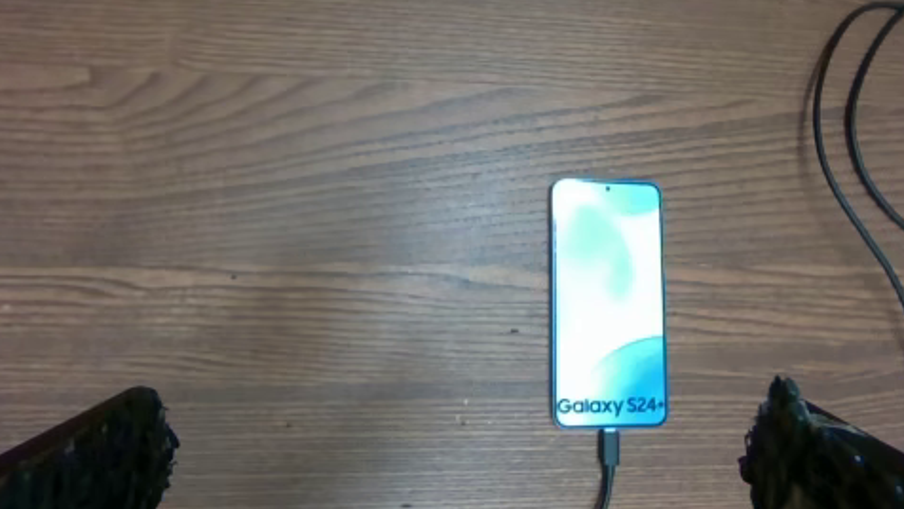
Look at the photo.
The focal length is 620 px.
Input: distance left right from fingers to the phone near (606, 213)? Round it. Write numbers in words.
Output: Right by nine centimetres.
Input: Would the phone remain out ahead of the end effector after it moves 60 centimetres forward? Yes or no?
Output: No.
